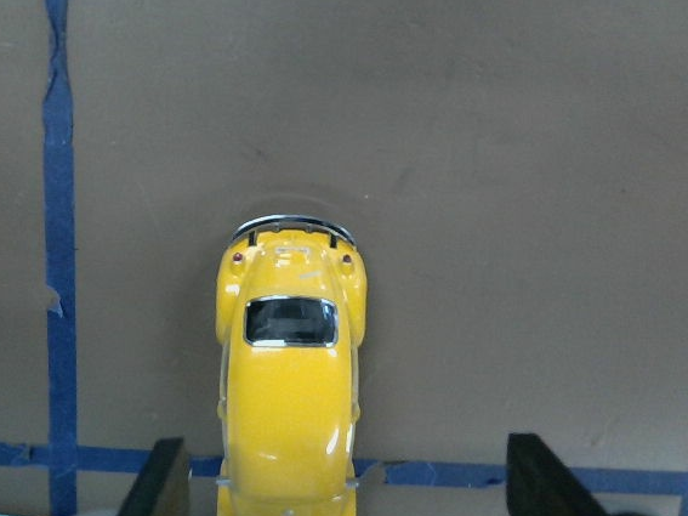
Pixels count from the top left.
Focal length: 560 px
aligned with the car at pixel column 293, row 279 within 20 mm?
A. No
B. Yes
A. No
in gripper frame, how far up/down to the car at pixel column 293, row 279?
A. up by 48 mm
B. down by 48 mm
A. up by 48 mm
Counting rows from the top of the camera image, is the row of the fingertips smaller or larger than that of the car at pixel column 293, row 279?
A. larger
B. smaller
A. larger
